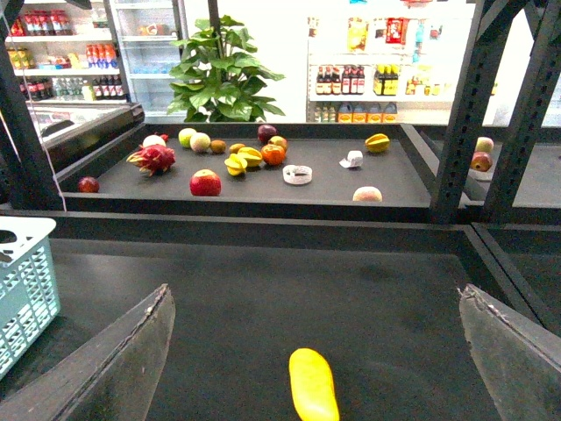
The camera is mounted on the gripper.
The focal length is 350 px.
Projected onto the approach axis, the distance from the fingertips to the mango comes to 22.7 cm.
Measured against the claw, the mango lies right.
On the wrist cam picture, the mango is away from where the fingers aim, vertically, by 38.1 cm down.
